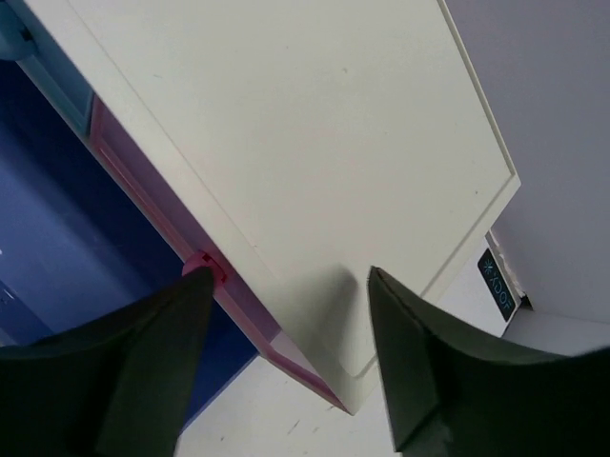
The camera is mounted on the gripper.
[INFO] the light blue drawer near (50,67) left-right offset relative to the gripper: left: 3.4 in
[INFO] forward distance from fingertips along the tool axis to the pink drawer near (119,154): 1.4 in
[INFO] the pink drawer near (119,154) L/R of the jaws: left
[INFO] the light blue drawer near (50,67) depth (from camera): 5.2 in
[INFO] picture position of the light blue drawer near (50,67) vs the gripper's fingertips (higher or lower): higher
